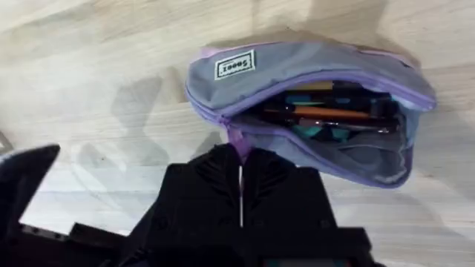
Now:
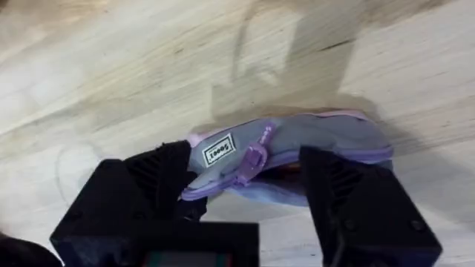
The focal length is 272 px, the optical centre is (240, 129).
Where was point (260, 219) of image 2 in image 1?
hidden
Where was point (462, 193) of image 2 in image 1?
out of view
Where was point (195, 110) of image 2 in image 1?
[218, 30]
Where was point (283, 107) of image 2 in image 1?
[321, 38]
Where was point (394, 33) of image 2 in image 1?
out of view
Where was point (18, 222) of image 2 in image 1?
[23, 130]
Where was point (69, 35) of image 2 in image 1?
out of view
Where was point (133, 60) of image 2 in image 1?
out of view
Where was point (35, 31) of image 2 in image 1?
out of view
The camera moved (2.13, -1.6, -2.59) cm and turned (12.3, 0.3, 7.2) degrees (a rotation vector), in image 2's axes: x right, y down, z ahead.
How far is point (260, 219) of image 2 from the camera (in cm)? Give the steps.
Match in image 1: hidden, so can't triangulate
Estimated depth ≈ 36.2 cm
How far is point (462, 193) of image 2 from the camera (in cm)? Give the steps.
Match in image 1: out of view, so can't triangulate
Estimated depth ≈ 29.1 cm
